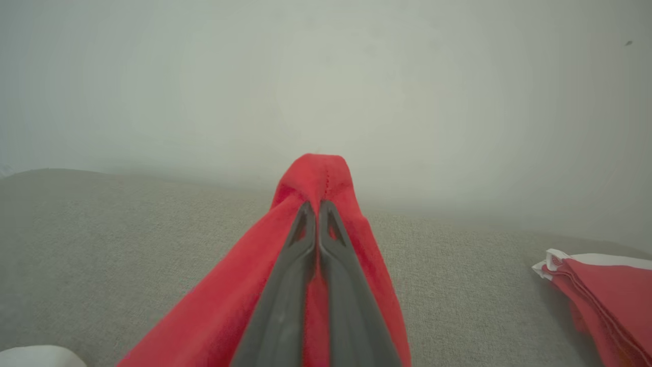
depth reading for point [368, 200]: 19in
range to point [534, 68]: 12in
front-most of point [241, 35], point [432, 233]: point [432, 233]
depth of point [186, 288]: 9in
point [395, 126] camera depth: 15in
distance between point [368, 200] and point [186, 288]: 13in
